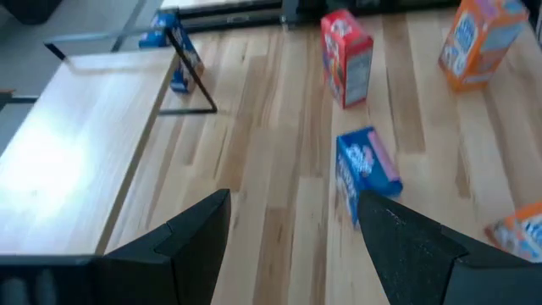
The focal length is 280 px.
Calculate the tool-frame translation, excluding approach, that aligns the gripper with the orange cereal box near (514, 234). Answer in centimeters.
right by 23.6 centimeters, then down by 11.5 centimeters
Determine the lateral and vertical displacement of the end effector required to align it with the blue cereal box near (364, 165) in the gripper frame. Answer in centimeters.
right by 7.7 centimeters, then down by 4.4 centimeters
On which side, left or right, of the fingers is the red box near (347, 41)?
right
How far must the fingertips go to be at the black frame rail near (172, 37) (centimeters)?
34.7 centimeters
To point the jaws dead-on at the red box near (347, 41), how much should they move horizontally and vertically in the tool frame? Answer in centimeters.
right by 8.3 centimeters, then up by 7.2 centimeters
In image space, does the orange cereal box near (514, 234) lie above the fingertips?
no
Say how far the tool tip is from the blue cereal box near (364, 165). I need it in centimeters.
17.1 centimeters
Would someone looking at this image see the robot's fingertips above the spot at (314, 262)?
yes
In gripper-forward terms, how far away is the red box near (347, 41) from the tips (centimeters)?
27.7 centimeters
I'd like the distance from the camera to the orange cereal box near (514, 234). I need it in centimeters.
27.7 centimeters
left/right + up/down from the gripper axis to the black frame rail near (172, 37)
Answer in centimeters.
left by 14.7 centimeters, then up by 7.8 centimeters
